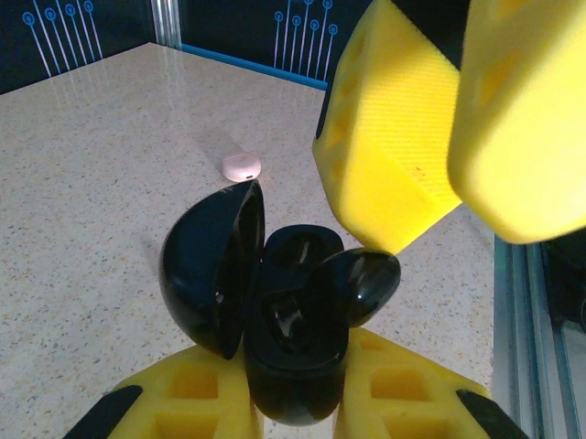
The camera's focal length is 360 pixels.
If you removed whichever of the glossy dark earbud near (x=352, y=283) or the lid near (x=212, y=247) is further left in the image, which would remain?
Answer: the glossy dark earbud
If the robot exchanged the positions of the glossy dark earbud near (x=352, y=283) and the lid, would the glossy dark earbud near (x=352, y=283) appear on the right or left of the lid?
Answer: left
